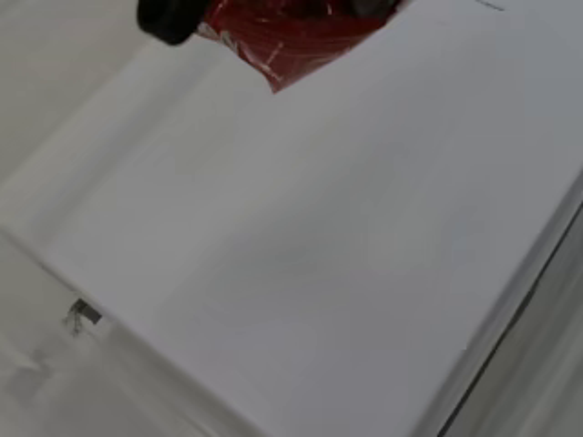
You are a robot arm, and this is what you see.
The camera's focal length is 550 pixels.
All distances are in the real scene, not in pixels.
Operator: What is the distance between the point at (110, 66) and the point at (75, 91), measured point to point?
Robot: 3.8 cm
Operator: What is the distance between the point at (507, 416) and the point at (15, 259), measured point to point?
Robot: 35.9 cm
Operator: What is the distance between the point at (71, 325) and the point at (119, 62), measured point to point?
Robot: 23.8 cm
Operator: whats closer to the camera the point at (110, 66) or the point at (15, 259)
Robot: The point at (15, 259)
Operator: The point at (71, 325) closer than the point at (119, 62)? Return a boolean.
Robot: True
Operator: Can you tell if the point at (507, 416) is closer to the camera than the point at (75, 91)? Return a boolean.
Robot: True
